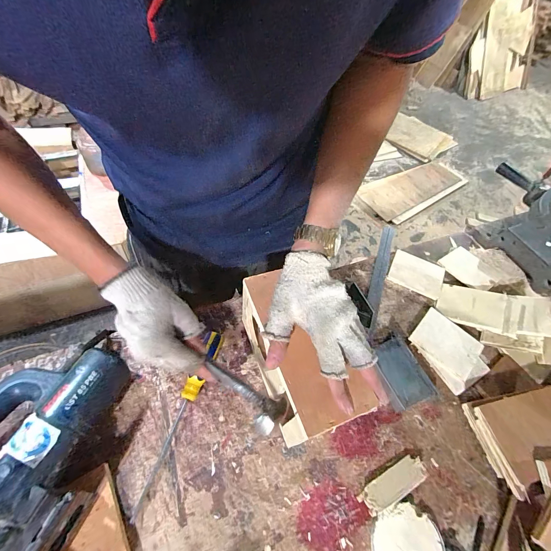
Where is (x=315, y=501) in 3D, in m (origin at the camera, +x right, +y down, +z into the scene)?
(0.051, 0.283, 0.353)

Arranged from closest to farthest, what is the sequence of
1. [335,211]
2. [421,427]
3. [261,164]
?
[261,164] → [335,211] → [421,427]

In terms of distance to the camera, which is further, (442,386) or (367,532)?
(442,386)

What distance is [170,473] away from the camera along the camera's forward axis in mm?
357

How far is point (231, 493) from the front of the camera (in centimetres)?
35.1

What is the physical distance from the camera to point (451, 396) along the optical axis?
43.6 centimetres

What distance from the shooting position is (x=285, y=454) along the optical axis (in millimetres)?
378

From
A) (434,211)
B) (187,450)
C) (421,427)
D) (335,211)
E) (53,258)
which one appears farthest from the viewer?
(434,211)

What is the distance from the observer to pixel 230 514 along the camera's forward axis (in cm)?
33.9

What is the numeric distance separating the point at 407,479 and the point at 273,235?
38.2cm

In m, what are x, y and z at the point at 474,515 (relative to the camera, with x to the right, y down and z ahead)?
(0.250, 0.301, 0.354)

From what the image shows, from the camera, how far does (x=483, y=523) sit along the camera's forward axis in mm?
348

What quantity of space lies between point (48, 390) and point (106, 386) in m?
0.063

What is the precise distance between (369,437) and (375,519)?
0.089 m

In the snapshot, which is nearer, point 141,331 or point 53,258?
point 141,331

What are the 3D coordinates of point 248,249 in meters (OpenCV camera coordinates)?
(-0.046, -0.043, 0.471)

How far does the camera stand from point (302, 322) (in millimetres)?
318

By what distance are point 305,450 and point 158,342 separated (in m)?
0.244

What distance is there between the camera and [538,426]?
379 millimetres

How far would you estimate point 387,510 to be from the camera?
34.2cm

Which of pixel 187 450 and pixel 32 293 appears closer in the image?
pixel 187 450

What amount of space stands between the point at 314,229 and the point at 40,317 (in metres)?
1.306

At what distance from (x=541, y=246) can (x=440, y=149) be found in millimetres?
1915
